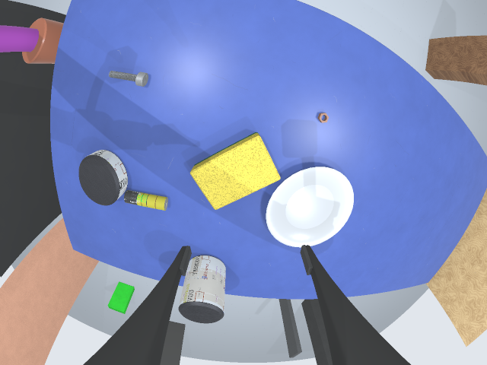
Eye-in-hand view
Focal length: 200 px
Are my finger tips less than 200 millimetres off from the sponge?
yes
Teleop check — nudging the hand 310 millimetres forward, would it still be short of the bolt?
no
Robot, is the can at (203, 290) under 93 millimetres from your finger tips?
no
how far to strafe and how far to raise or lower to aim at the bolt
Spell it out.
left: one hundred thirty-five millimetres; up: one hundred twenty-two millimetres
